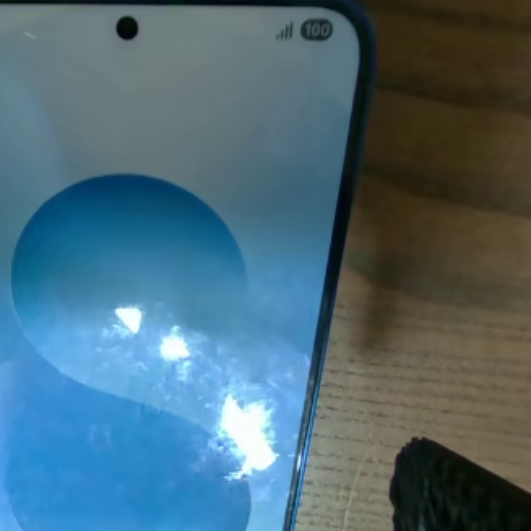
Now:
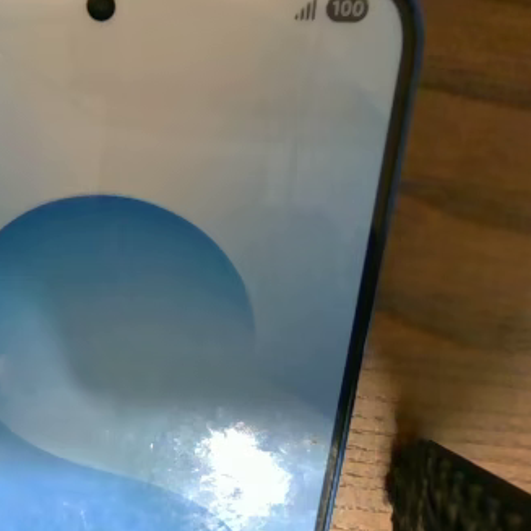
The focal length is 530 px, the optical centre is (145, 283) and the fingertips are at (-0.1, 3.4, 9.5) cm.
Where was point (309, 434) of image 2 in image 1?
[291, 369]
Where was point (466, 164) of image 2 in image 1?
[419, 150]
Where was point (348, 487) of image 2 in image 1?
[326, 419]
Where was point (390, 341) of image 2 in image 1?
[360, 295]
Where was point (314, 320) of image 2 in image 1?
[295, 275]
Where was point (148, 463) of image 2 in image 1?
[161, 392]
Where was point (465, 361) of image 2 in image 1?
[421, 312]
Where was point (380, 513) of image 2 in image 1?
[356, 442]
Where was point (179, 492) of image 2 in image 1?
[187, 417]
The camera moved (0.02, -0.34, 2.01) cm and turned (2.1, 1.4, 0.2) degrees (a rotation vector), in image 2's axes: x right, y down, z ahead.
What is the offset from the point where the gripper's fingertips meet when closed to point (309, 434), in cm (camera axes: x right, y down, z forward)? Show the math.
Same point in image 1: (291, 369)
Lens distortion: small
Without the rotation = (291, 369) rotated by (-2.1, -1.4, -0.2) degrees = (278, 388)
Parallax in y = 388 - 434 = -46 px
Pixels from centre = 388 - 283 = 105 px
Depth = (focal length * move down - pixels from centre * move ahead) / parallax = (530 * (-0.34) - 105 * 2.01) / (-46) = (-180.2 - 211.05) / (-46) = -391.25 / (-46) = 8.5 cm
Right of the camera = (x - centre x) * depth / focal length = (309 - 145) * 8.5 / 530 = 2.6 cm
Down from the camera = (y - centre y) * depth / focal length = (434 - 283) * 8.5 / 530 = 2.4 cm
From the fingertips = (right, down, depth) - fingertips = (2.6, 2.4, 8.5) - (-0.1, 3.4, 9.5) = (2.7, -1.0, -1.0) cm
Would closing now pinch that exact spot? maybe
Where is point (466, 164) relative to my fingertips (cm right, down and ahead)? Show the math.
Same point in image 1: (419, 150)
Lens distortion: small
Without the rotation = (419, 150) rotated by (-2.1, -1.4, -0.2) degrees = (400, 171)
Parallax in x = 400 - 466 = -66 px
Pixels from centre = 400 - 145 = 255 px
Depth = (focal length * move right - pixels from centre * move ahead) / parallax = (530 * 0.02 - 255 * 2.01) / (-66) = (10.6 - 512.55) / (-66) = -501.95 / (-66) = 7.6 cm
Right of the camera = (x - centre x) * depth / focal length = (466 - 145) * 7.6 / 530 = 4.6 cm
Down from the camera = (y - centre y) * depth / focal length = (164 - 283) * 7.6 / 530 = -1.7 cm
From the fingertips = (right, down, depth) - fingertips = (4.6, -1.7, 7.6) - (-0.1, 3.4, 9.5) = (4.7, -5.1, -1.9) cm
Would closing now pinch that exact spot? no
